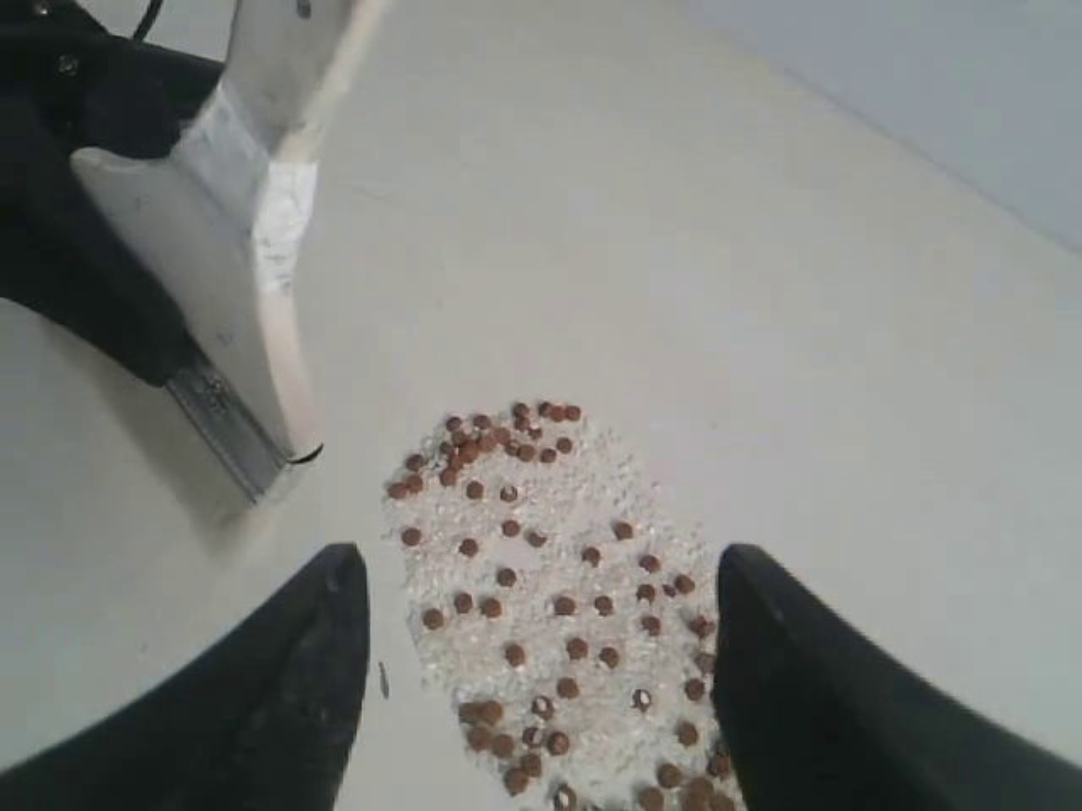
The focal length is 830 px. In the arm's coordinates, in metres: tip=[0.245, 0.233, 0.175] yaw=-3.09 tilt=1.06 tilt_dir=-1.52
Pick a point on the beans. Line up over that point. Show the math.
Beans: at (565, 604)
Spot straight below the gripper: below the picture
Offset right in the picture ≈ 0.015 m
Offset up in the picture ≈ 0.093 m
Picture right, in the arm's axes = (cos(yaw), sin(yaw)) = (cos(-3.09), sin(-3.09)) = (-0.999, -0.052)
Picture up, in the arm's axes = (-sin(yaw), cos(yaw)) = (0.052, -0.999)
Move = offset right × picture right + offset up × picture up = 0.015 × (-0.999, -0.052) + 0.093 × (0.052, -0.999) = (-0.010, -0.094) m
Target = tip + move = (0.245, 0.233) + (-0.010, -0.094) = (0.235, 0.139) m
Distance to move = √((-0.010)² + (-0.094)²) = 0.095 m
Lined up already (within 0.02 m)? 0.095 ≥ 0.02, so no
